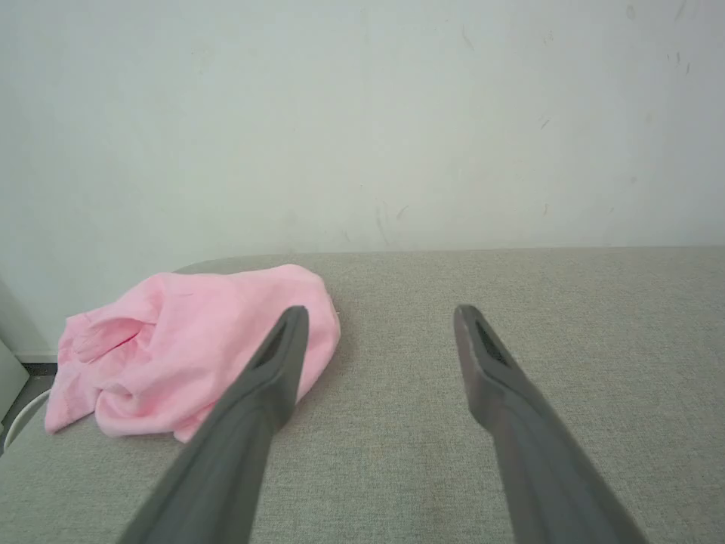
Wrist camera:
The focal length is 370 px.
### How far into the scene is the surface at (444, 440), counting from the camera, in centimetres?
about 23.2 centimetres

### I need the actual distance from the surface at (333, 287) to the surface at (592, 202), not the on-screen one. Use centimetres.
about 43.7 centimetres

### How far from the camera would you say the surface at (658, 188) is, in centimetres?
about 52.7 centimetres

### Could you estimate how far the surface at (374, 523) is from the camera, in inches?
about 7.9 inches

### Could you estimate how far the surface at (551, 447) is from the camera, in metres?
about 0.059 metres

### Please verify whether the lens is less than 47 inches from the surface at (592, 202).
yes

